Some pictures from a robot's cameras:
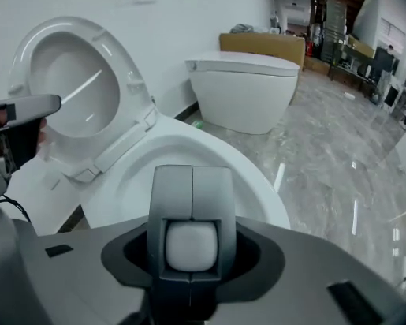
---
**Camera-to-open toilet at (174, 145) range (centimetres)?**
~34.2 cm

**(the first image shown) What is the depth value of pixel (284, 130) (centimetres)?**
~80.9 cm

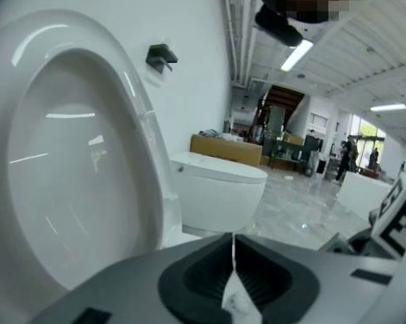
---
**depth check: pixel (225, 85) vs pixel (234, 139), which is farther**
pixel (225, 85)

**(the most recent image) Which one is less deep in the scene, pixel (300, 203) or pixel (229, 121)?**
pixel (300, 203)

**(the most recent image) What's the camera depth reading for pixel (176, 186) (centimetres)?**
~84.3 cm

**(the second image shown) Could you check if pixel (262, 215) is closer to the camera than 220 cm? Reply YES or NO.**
YES

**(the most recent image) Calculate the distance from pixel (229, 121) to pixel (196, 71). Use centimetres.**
~311.7 cm

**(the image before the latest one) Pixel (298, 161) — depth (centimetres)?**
~64.8 cm

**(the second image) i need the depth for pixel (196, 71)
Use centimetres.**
~118.1 cm

